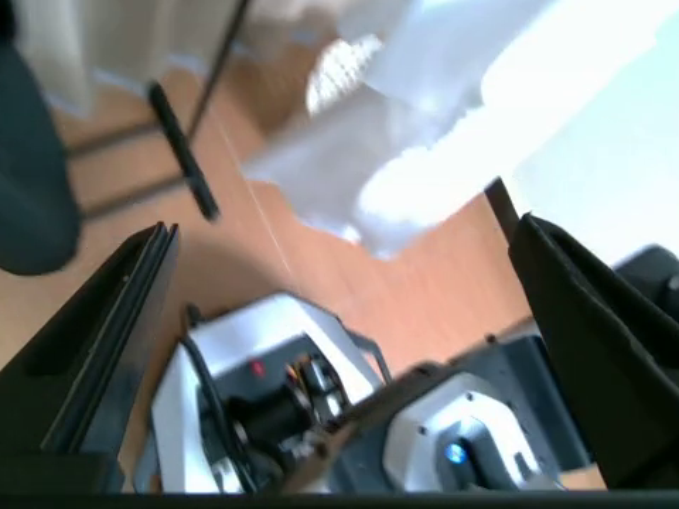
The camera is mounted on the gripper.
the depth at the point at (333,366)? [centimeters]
The depth is 103.2 centimeters.

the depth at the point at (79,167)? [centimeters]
The depth is 112.6 centimeters.

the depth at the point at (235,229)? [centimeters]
The depth is 128.3 centimeters.

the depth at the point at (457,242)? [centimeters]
The depth is 162.5 centimeters.

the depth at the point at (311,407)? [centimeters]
The depth is 103.4 centimeters.

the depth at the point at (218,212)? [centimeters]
The depth is 125.5 centimeters.

